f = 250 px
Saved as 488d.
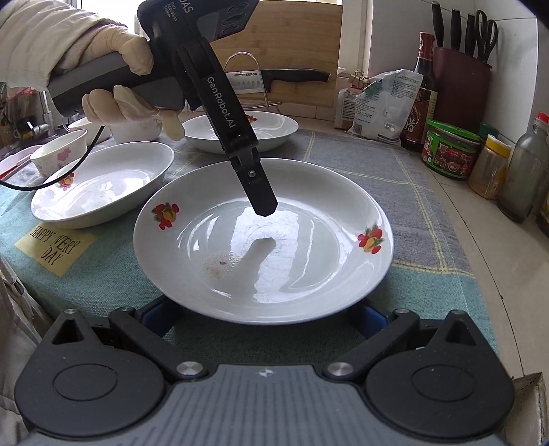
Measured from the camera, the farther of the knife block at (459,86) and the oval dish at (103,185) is the knife block.
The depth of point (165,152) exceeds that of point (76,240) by 8cm.
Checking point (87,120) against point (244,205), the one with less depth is point (244,205).
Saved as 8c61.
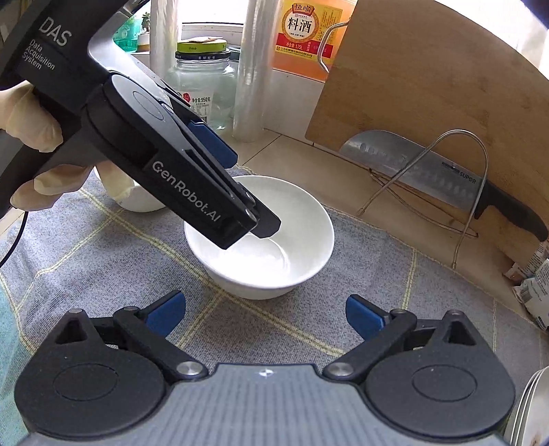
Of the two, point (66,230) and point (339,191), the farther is point (339,191).
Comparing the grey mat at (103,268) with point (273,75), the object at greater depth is point (273,75).
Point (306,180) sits 32cm from the camera.
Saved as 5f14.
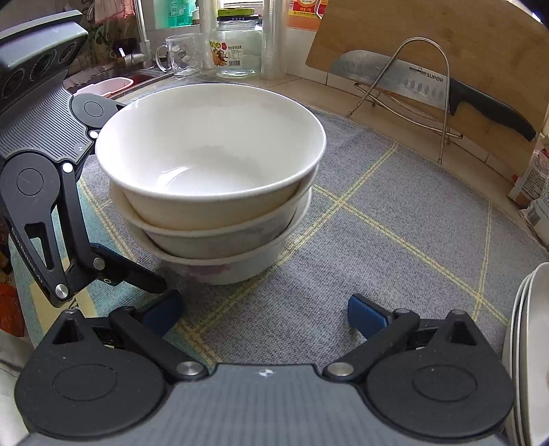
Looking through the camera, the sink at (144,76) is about 52cm away.
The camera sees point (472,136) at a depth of 22cm.
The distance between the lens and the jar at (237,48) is 38cm.
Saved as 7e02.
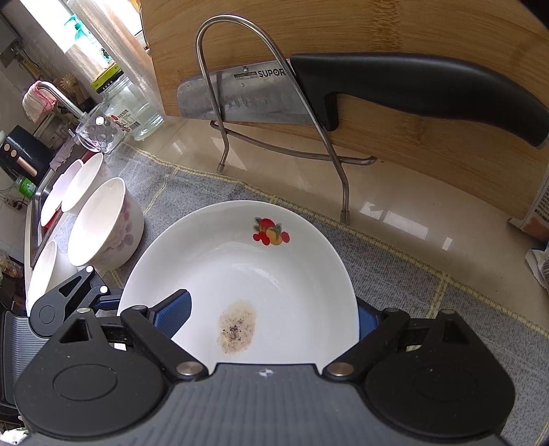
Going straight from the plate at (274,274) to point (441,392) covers 12cm.
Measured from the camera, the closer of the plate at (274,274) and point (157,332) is point (157,332).
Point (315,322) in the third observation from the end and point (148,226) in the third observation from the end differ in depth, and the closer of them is point (315,322) in the third observation from the end.
